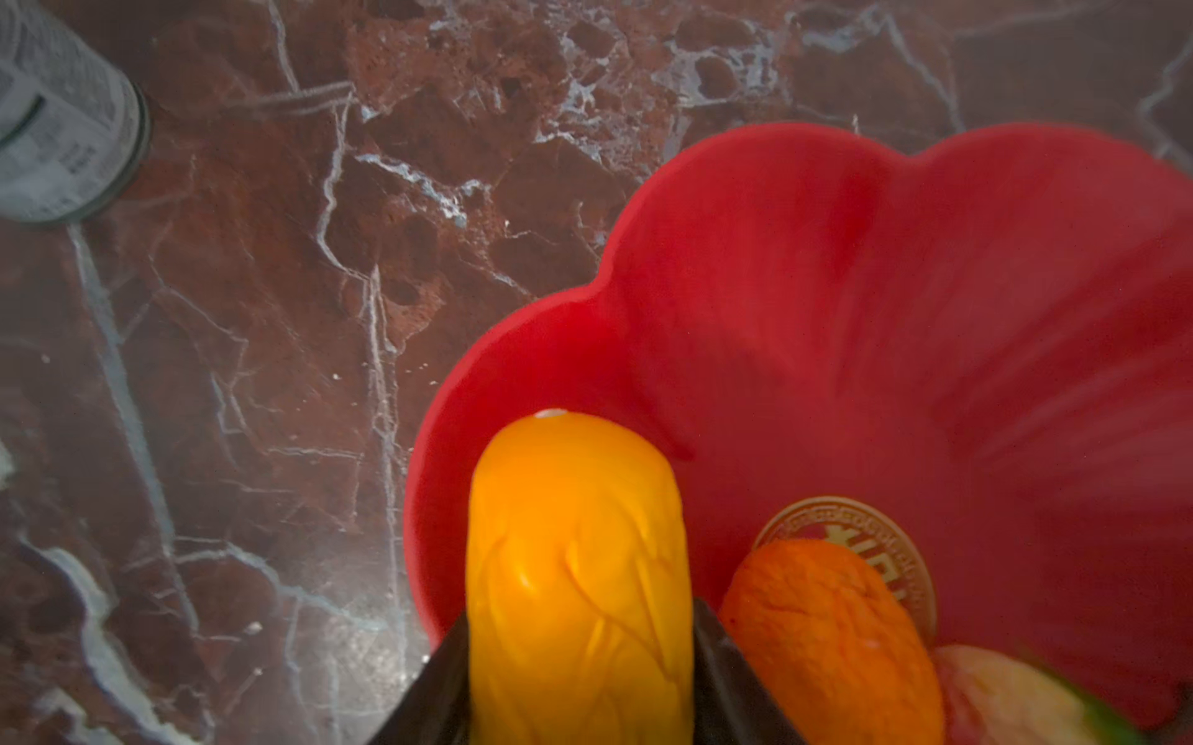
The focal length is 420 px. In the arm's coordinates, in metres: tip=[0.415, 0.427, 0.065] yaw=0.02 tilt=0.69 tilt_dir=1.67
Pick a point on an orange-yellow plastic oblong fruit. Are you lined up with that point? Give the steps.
Orange-yellow plastic oblong fruit: at (575, 516)
Going straight down, the gripper lands at: (576, 614)
Gap right in the picture: about 0.002 m
Gap up in the picture: about 0.023 m
Picture right, in the arm's axes = (cos(yaw), sin(yaw)) = (cos(0.02), sin(0.02)) = (1.000, 0.020)
Picture up, in the arm's axes = (-sin(yaw), cos(yaw)) = (-0.020, 1.000)
Move = gap right * picture right + gap up * picture up = 0.002 * (1.000, 0.020) + 0.023 * (-0.020, 1.000) = (0.002, 0.023) m
Target = tip + move = (0.415, 0.427) + (0.002, 0.023) = (0.417, 0.450) m
Length of the move = sqrt(0.002^2 + 0.023^2) = 0.023 m
Lined up (within 0.02 m)? 0.023 >= 0.02, so no
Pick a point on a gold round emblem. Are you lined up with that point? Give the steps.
Gold round emblem: at (905, 554)
Going straight down, the gripper lands at: (576, 614)
Gap right in the picture: about 0.104 m
Gap up in the picture: about 0.005 m
Picture right, in the arm's axes = (cos(yaw), sin(yaw)) = (cos(0.02), sin(0.02)) = (1.000, 0.020)
Picture up, in the arm's axes = (-sin(yaw), cos(yaw)) = (-0.020, 1.000)
Move = gap right * picture right + gap up * picture up = 0.104 * (1.000, 0.020) + 0.005 * (-0.020, 1.000) = (0.104, 0.007) m
Target = tip + move = (0.415, 0.427) + (0.104, 0.007) = (0.519, 0.434) m
Length of the move = sqrt(0.104^2 + 0.007^2) = 0.104 m
Lined up (within 0.02 m)? 0.104 >= 0.02, so no
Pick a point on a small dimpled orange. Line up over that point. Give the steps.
Small dimpled orange: at (833, 638)
Going straight down, the gripper lands at: (576, 614)
Gap right in the picture: about 0.060 m
Gap up in the picture: about -0.006 m
Picture right, in the arm's axes = (cos(yaw), sin(yaw)) = (cos(0.02), sin(0.02)) = (1.000, 0.020)
Picture up, in the arm's axes = (-sin(yaw), cos(yaw)) = (-0.020, 1.000)
Move = gap right * picture right + gap up * picture up = 0.060 * (1.000, 0.020) + (-0.006) * (-0.020, 1.000) = (0.060, -0.005) m
Target = tip + move = (0.415, 0.427) + (0.060, -0.005) = (0.475, 0.422) m
Length of the move = sqrt(0.060^2 + (-0.005)^2) = 0.060 m
Lined up to begin with (within 0.02 m)? 0.060 >= 0.02, so no
